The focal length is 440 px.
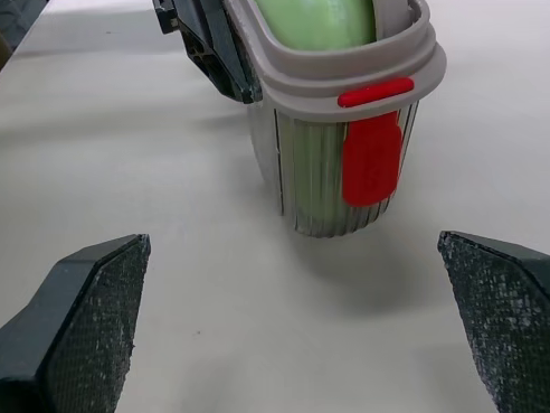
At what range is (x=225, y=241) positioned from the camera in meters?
0.16

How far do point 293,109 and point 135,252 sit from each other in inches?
2.14

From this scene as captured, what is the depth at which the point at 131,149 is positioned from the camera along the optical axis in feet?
0.67

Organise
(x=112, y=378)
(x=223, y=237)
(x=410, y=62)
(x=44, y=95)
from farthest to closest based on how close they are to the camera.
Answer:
(x=44, y=95) → (x=223, y=237) → (x=410, y=62) → (x=112, y=378)

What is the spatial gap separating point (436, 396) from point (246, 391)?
0.05 meters

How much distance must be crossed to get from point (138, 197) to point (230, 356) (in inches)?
3.27

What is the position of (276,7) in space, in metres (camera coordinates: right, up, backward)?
(0.000, 0.058, -0.128)

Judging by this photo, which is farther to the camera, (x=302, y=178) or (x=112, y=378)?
(x=302, y=178)

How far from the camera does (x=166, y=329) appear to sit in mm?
133

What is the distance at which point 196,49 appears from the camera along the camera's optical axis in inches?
6.79

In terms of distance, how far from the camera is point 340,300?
5.48 inches

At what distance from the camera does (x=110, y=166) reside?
7.68 inches

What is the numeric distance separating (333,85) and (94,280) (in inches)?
2.98

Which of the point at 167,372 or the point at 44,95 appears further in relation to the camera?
the point at 44,95

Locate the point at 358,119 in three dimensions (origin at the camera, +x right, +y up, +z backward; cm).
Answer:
(2.2, 2.3, -11.6)

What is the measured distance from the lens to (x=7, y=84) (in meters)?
0.27

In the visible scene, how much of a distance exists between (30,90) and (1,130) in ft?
0.14

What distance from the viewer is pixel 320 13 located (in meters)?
0.12

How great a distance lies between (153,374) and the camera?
0.12m

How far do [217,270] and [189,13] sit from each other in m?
0.10

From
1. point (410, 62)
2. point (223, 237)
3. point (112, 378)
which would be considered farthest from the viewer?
point (223, 237)

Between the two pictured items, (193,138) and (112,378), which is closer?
(112,378)

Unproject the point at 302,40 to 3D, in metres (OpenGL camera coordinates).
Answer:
(0.007, 0.046, -0.122)
